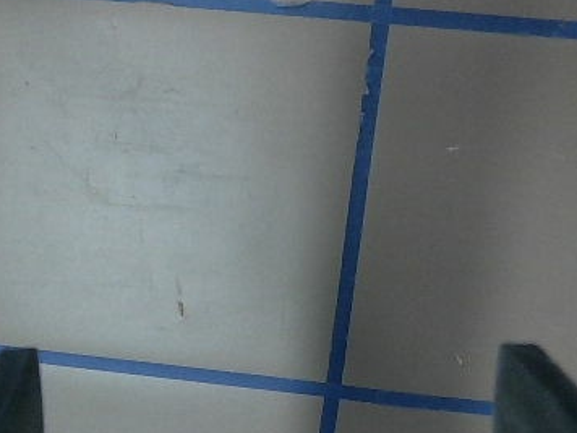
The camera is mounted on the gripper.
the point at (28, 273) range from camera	19 inches
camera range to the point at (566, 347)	19 inches
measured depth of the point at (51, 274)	19 inches
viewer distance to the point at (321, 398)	20 inches
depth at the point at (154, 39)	17 inches
